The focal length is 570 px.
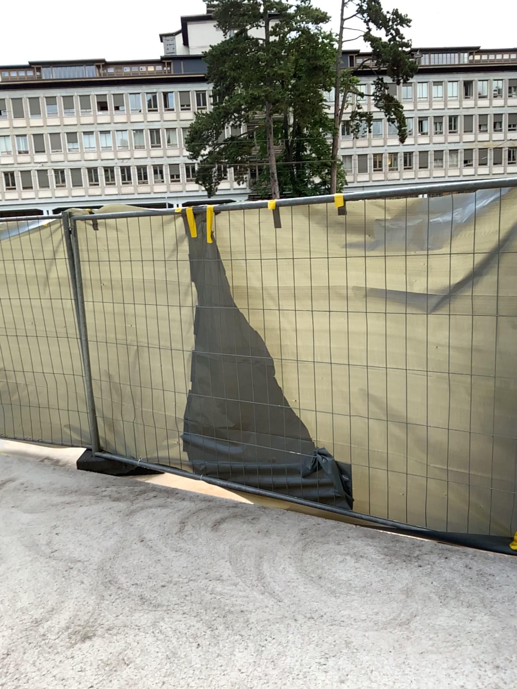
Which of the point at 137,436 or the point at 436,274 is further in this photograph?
the point at 137,436

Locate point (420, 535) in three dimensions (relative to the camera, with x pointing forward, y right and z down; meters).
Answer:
(2.96, 0.83, 1.00)

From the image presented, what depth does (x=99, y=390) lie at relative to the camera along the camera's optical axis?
4.55m

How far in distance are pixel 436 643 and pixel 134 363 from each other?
9.54 feet

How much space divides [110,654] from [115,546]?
2.79 feet

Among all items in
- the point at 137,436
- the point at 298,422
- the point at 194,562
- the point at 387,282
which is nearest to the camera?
the point at 194,562

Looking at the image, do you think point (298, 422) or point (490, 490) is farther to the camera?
point (298, 422)

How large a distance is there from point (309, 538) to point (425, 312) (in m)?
1.32

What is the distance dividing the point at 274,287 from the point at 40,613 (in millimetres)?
2071

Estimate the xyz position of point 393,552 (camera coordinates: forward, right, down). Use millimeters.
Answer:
(2789, 649, 1018)

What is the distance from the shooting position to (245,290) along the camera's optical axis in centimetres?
356

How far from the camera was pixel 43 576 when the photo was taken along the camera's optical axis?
9.20 ft

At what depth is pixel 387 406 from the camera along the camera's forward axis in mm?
3285

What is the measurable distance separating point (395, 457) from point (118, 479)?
6.37 ft

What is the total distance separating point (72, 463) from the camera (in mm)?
4449

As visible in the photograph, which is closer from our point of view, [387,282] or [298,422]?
[387,282]

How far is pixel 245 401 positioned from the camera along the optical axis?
370 cm

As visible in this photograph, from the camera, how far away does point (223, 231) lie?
11.4 ft

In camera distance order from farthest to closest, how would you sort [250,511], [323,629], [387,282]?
[250,511] → [387,282] → [323,629]

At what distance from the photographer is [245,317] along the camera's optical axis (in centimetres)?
362

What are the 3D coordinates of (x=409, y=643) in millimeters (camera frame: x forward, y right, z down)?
(2143, 559, 1124)

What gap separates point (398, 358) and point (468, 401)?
433mm

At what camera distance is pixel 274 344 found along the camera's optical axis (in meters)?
3.60
